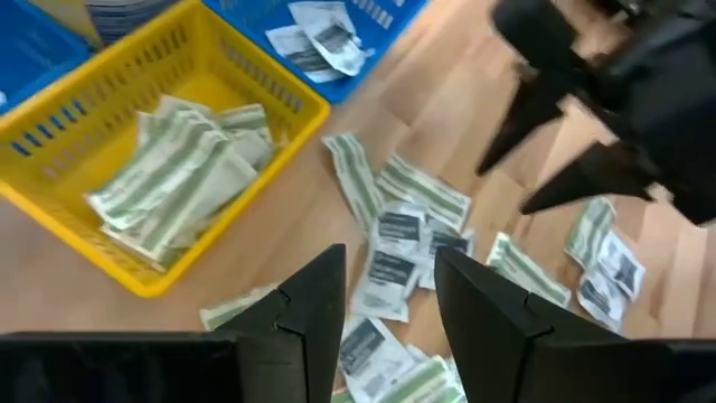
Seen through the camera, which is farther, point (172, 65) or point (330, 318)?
point (172, 65)

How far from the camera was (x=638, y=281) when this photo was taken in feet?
1.168

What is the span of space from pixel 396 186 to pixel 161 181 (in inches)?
6.73

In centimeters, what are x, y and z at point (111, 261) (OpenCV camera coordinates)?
(-11.9, 2.7, 17.1)

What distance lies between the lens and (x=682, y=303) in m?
0.369

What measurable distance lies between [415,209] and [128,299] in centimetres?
20.9

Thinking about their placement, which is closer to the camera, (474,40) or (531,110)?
(531,110)

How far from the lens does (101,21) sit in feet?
0.657

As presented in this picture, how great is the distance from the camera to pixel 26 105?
17.8 centimetres

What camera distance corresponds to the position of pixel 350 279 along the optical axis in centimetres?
26.4

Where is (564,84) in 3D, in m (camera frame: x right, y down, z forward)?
(0.118, -0.069, 0.207)

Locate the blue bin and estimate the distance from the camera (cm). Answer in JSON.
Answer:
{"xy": [373, 25], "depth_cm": 33.5}

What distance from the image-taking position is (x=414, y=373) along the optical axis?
25.3 centimetres

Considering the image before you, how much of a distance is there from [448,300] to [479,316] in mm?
17

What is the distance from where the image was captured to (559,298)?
31.9 cm

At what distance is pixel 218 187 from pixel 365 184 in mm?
113

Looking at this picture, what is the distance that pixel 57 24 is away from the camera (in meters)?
0.194

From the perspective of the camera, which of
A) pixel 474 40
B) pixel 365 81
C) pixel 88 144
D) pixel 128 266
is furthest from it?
pixel 474 40
